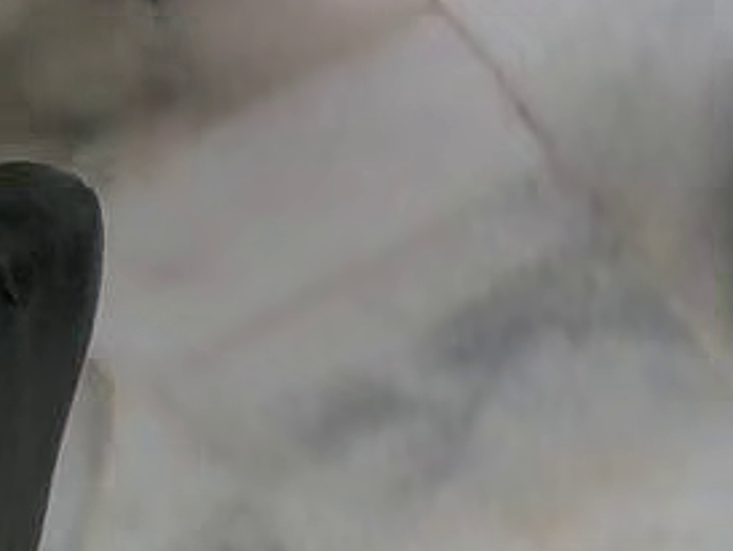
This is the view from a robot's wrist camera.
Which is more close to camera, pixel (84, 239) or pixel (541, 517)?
pixel (84, 239)
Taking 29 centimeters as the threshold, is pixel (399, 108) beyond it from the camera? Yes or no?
Yes.
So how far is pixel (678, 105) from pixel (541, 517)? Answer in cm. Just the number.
25.4
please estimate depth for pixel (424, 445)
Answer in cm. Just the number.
66.9
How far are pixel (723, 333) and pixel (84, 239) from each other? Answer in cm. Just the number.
57.0
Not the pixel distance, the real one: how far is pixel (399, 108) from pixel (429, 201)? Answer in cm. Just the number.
5.8
